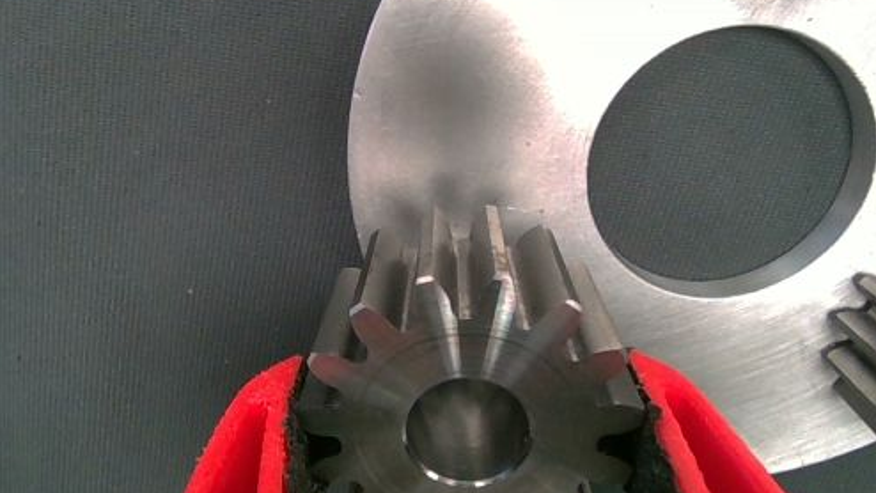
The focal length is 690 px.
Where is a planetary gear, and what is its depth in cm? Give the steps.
Pixel: (469, 364)
Opposite edges: (312, 443), (617, 338)
Span in the image = √((617 − 312)² + (443 − 338)²) = 323 px
Real span ≈ 4.1 cm
Distance = focal length × real span ÷ span in the image = 690 × 4.1 ÷ 323 = 8.8 cm
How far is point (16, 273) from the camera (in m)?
0.139
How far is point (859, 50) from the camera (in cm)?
10.7
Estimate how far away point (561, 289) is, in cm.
8.1
